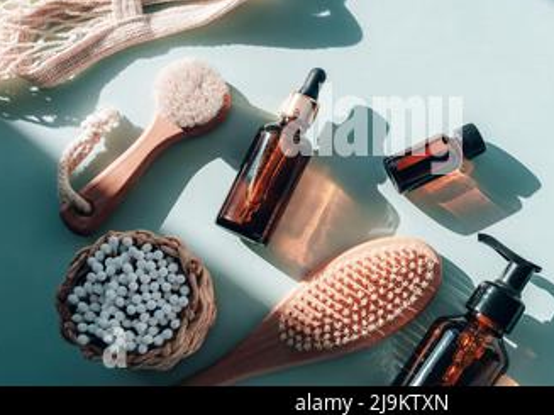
Q: Hey, how wide's the wooden handle grip at pixel column 121, row 177?
A: About 1.7 cm
Q: Could a parallel gripper set to 20 cm close around the woven basket?
A: Yes
Q: Could you tell me how long the wooden handle grip at pixel column 121, row 177 is in the real world?
A: About 8.4 cm
Q: How far apart, point to point, are the wooden handle grip at pixel column 121, row 177 and the woven basket at pixel column 188, row 315?
A: About 10.0 cm
Q: Report the depth value at the woven basket.
A: About 76.1 cm
